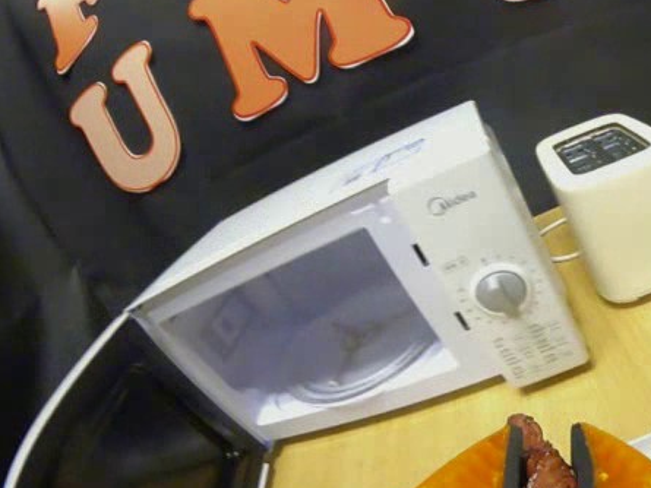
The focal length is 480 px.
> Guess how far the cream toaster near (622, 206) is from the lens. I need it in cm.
33.5 cm
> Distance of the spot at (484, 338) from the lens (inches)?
13.8 in
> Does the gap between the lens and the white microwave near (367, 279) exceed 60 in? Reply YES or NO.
NO
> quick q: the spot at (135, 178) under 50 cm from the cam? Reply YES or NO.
NO
